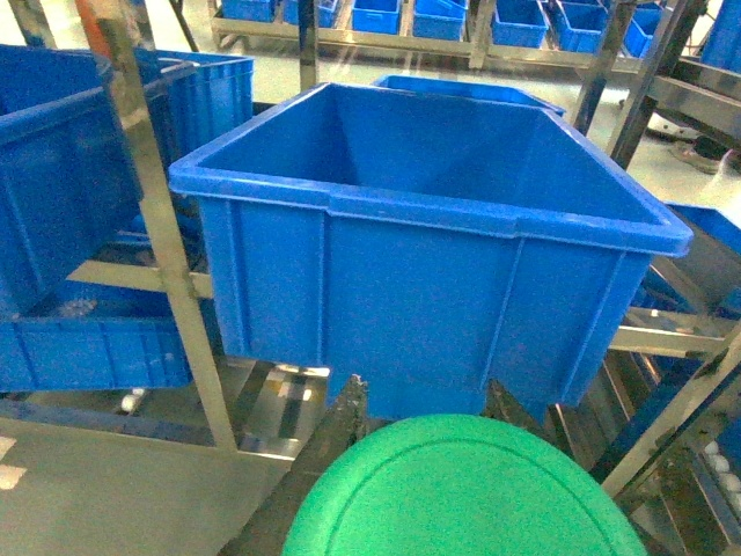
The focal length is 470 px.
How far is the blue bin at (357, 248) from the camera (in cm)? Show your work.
True size ≈ 31.0 cm
Edge pixels: (204, 231), (640, 282)
Size in the image = √((640 - 204)² + (282 - 231)²) = 439 px
Depth = focal length · true size / size in the image = 470 · 31.0 / 439 = 33.2 cm
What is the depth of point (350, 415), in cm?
8.0
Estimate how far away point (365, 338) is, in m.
0.37
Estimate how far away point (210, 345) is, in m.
0.63
